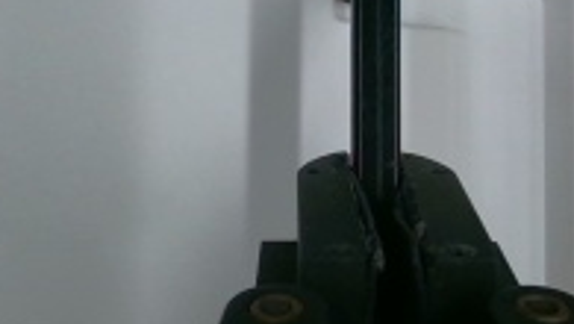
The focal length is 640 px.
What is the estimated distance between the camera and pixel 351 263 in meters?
0.081

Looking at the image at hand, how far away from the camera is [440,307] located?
0.079 meters

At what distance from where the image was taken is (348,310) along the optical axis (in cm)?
8.1

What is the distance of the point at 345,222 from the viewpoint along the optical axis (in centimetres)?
8.9

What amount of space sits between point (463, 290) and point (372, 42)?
0.143 ft

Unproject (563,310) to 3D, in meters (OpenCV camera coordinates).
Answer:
(0.032, 0.017, 0.072)

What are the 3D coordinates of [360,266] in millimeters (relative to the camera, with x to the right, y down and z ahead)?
(9, 13, 81)

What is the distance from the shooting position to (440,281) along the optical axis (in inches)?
3.08

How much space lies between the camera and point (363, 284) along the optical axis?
0.081 meters

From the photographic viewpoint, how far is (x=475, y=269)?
0.257 ft

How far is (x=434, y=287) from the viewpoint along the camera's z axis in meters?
0.079

